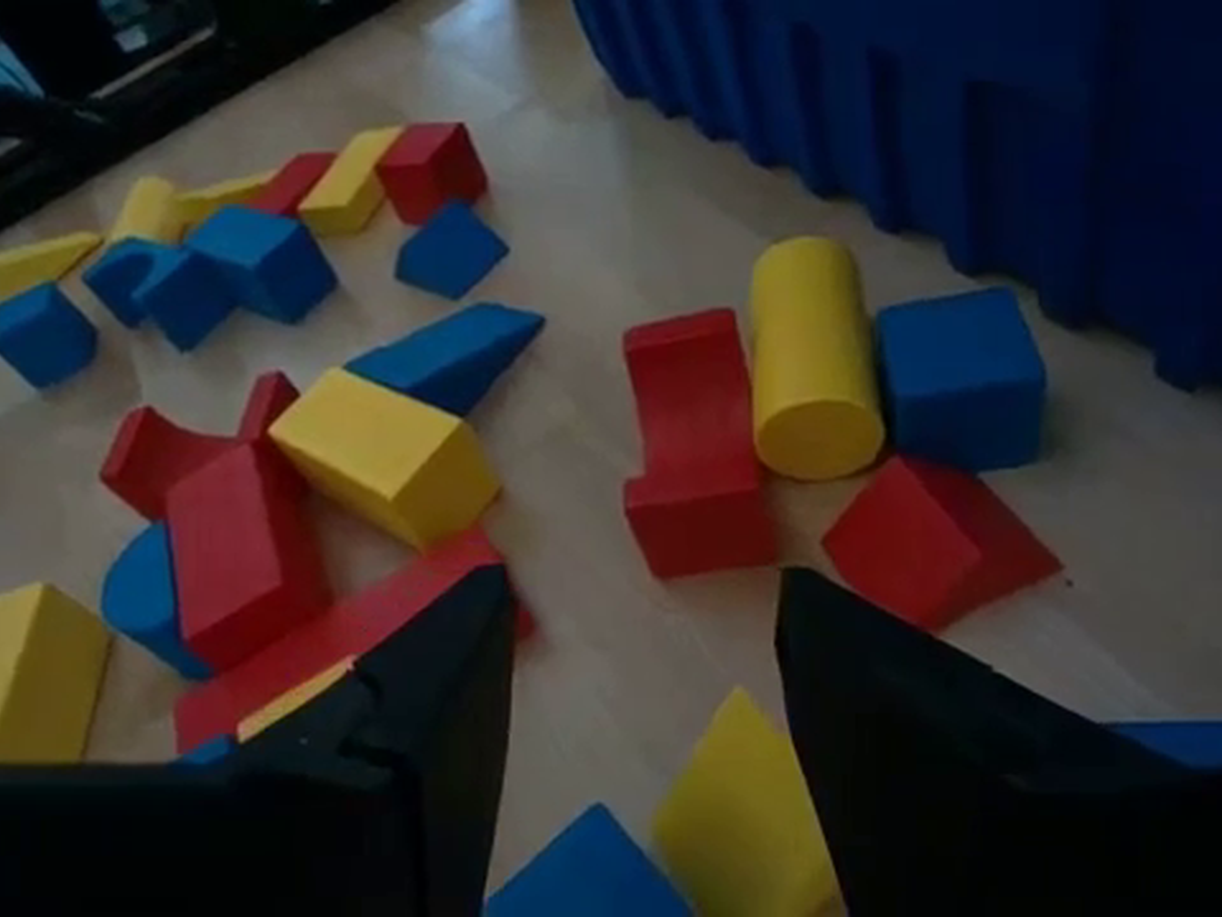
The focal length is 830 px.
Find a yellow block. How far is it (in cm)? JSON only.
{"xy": [16, 683], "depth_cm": 21.1}
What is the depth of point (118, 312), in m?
0.365
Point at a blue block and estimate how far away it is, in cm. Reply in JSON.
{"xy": [961, 360], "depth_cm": 17.8}
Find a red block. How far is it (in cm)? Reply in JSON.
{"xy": [933, 546], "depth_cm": 16.7}
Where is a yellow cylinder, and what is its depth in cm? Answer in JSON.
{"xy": [818, 421], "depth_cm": 18.9}
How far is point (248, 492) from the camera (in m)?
0.227
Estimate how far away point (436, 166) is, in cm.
32.6
